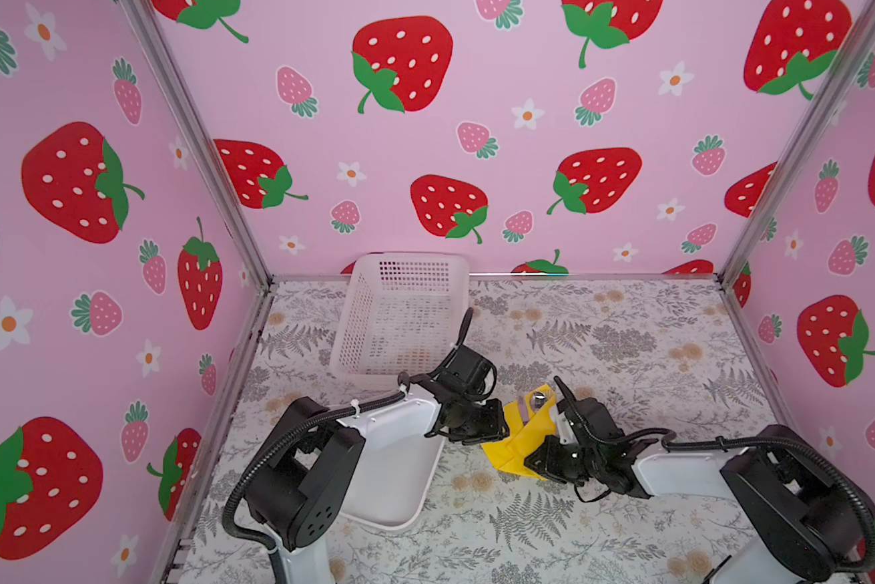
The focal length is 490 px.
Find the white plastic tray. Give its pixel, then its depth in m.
(392, 492), 0.914 m
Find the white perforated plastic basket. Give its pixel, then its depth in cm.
(401, 312), 117.0 cm
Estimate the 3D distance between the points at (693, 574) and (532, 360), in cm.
49.3
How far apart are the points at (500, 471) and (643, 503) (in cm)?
26.2
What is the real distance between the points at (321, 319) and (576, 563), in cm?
75.9
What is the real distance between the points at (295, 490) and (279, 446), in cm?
7.1
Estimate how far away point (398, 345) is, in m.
1.098
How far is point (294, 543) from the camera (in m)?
0.497
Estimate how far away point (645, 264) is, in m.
1.267
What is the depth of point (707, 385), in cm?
104.1
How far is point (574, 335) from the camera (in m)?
1.132
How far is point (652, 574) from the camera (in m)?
0.805
